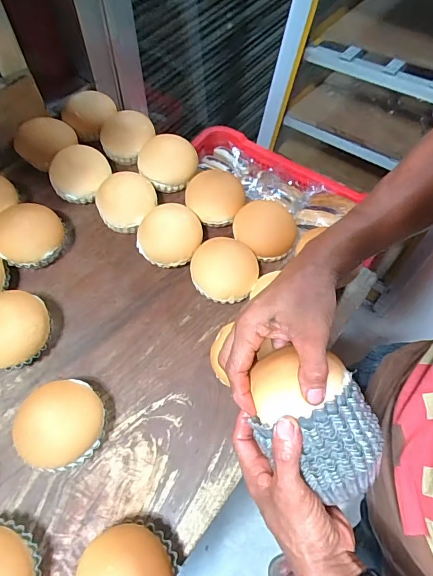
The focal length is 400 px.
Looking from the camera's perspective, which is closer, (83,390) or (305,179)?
(83,390)

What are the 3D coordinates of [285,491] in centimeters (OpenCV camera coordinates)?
(5.2, 15.5, 30.6)

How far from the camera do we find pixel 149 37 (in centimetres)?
89.1

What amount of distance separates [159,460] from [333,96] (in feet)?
3.459

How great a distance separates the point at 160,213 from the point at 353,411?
0.369 metres

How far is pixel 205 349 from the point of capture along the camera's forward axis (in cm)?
53.8

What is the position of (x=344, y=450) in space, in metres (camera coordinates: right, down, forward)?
(0.102, 0.130, 0.321)

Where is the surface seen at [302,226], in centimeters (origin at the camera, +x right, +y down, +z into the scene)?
(18.6, -13.4, 87.8)

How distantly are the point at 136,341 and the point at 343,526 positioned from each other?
1.058ft

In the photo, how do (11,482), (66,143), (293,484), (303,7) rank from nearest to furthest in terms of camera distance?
(293,484)
(11,482)
(66,143)
(303,7)

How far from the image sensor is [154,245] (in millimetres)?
561

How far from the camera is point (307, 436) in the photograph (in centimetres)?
32.4

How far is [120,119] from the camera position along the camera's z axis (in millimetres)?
643

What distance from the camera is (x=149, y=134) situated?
2.133 ft

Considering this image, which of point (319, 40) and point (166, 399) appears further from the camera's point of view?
point (319, 40)

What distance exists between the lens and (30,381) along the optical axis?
506 millimetres

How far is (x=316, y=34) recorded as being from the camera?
951 mm

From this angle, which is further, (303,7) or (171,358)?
(303,7)

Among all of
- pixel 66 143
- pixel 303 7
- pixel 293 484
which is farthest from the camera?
pixel 303 7

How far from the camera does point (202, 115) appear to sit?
1.229 m

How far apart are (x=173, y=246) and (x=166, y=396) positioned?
202 mm

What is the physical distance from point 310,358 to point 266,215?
1.000 ft

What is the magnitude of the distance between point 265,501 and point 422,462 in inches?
5.12
